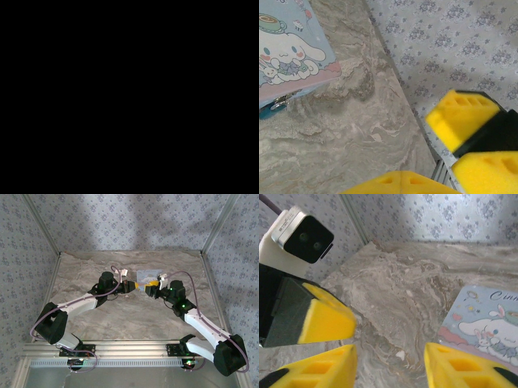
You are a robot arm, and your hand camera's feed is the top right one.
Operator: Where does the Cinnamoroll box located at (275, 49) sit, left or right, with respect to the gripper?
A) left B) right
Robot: A)
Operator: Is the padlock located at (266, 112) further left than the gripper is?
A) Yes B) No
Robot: A)
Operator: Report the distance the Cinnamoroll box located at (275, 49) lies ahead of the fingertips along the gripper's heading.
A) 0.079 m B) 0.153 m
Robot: B)
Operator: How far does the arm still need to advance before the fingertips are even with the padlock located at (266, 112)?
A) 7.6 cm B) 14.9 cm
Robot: B)
